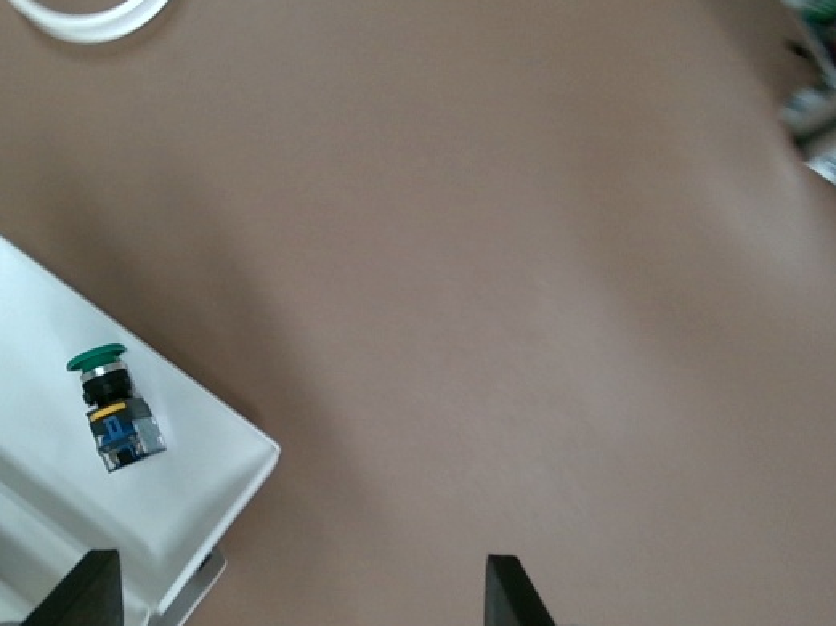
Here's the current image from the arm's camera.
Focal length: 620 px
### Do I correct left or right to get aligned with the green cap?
Left

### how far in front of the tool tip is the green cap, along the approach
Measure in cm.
Approx. 23.6 cm

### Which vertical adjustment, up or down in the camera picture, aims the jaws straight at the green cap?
Up

